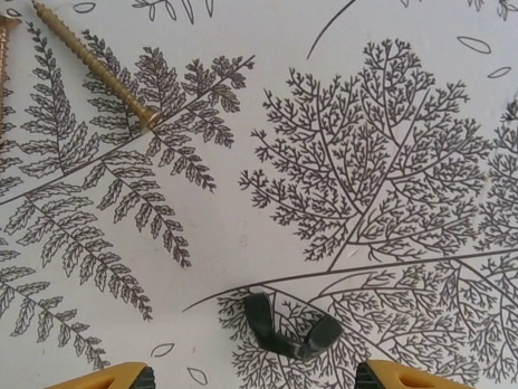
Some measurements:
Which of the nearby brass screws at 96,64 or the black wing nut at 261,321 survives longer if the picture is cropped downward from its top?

the black wing nut

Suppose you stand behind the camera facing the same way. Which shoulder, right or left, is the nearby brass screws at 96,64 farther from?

right

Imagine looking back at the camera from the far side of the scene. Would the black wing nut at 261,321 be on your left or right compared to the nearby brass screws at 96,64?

left

